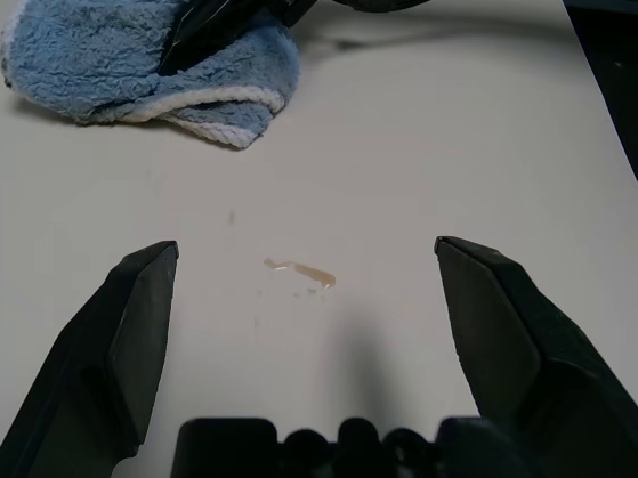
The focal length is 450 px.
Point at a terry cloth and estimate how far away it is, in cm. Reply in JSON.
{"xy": [83, 40], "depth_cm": 25.3}
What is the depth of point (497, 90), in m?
0.32
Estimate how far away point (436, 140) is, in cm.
28.2
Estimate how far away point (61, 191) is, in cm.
24.1
